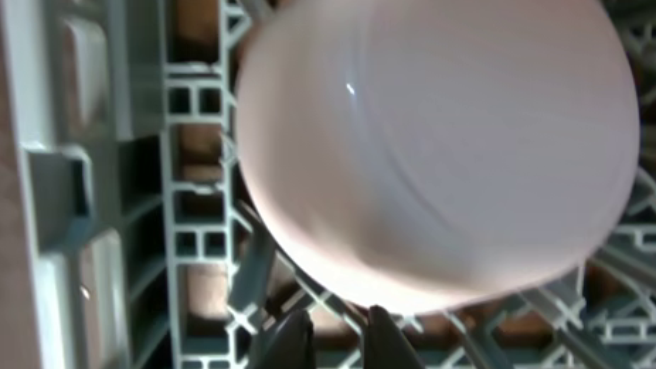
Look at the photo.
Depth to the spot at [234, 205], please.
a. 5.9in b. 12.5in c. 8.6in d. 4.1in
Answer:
c
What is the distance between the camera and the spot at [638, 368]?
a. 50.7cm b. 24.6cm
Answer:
b
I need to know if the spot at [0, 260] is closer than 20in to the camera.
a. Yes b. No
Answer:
a
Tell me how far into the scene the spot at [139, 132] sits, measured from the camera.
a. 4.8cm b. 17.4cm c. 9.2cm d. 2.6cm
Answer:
b
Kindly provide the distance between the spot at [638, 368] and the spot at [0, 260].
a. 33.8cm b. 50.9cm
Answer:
a
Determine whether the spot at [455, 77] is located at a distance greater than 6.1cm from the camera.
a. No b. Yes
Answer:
b
